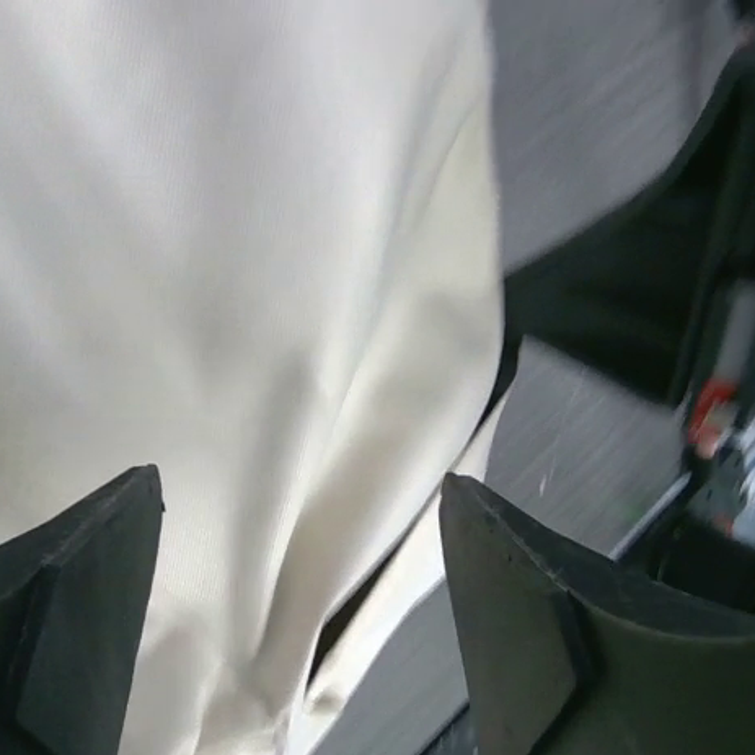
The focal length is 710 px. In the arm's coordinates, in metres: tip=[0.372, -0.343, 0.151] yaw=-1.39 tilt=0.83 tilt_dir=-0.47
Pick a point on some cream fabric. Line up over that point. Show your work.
Cream fabric: at (48, 243)
Going straight down, the gripper lands at: (99, 370)
Offset right in the picture: about -0.015 m
Offset up in the picture: about 0.045 m
Picture right, in the arm's axes = (cos(yaw), sin(yaw)) = (cos(-1.39), sin(-1.39)) = (0.180, -0.984)
Picture up, in the arm's axes = (-sin(yaw), cos(yaw)) = (0.984, 0.180)
Move = offset right * picture right + offset up * picture up = -0.015 * (0.180, -0.984) + 0.045 * (0.984, 0.180) = (0.042, 0.023) m
Target = tip + move = (0.372, -0.343) + (0.042, 0.023) = (0.414, -0.320) m
Length of the move = sqrt(0.042^2 + 0.023^2) = 0.048 m
Lined up already (within 0.02 m)? 0.048 >= 0.02, so no
